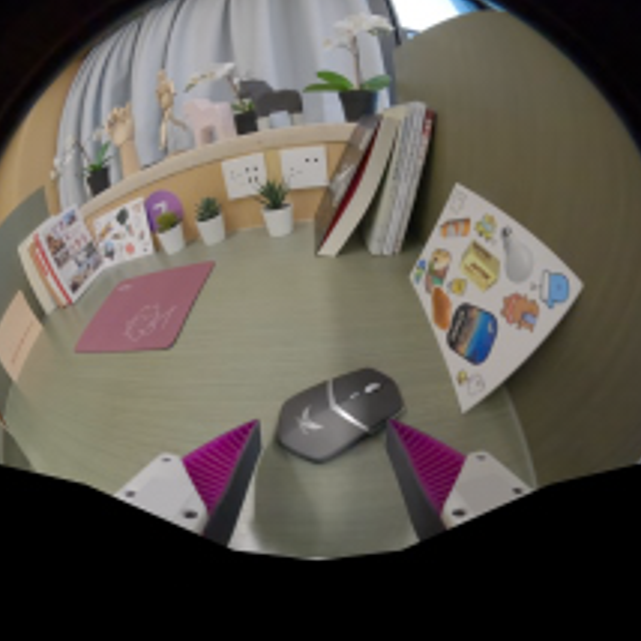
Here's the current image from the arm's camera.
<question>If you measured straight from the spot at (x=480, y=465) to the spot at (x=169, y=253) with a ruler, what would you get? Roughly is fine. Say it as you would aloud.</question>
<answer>sixty-three centimetres</answer>
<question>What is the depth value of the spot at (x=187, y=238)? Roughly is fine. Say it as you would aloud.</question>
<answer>fifty-five centimetres</answer>
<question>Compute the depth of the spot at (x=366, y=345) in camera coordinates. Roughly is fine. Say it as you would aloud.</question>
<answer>twenty-seven centimetres</answer>
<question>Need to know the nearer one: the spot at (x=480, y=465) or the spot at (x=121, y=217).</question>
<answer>the spot at (x=480, y=465)</answer>
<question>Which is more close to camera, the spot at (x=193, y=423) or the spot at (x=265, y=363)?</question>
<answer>the spot at (x=193, y=423)</answer>
